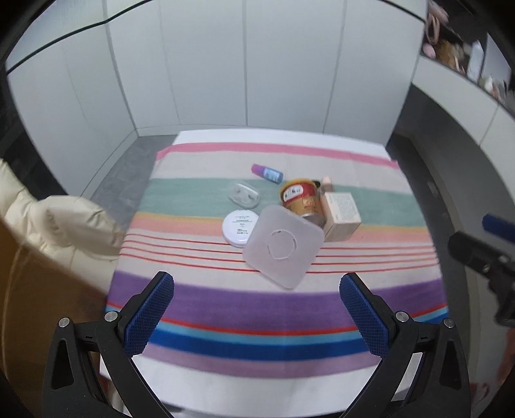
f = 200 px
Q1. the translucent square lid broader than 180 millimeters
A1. No

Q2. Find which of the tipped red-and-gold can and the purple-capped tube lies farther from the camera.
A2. The purple-capped tube, by depth.

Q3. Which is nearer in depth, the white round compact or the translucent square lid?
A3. It's the translucent square lid.

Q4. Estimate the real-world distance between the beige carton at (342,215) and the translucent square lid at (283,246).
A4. ~90 millimeters

